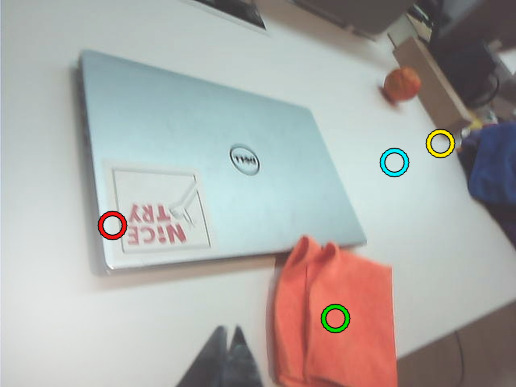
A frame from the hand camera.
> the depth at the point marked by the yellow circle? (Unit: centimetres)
around 90.0 centimetres
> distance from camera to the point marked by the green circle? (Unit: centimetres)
around 37.8 centimetres
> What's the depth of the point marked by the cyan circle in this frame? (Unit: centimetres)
around 69.1 centimetres
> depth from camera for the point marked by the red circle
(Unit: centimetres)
around 28.5 centimetres
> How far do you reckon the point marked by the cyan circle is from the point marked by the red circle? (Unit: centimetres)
around 55.0 centimetres
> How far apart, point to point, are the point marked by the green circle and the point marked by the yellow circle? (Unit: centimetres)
around 68.2 centimetres
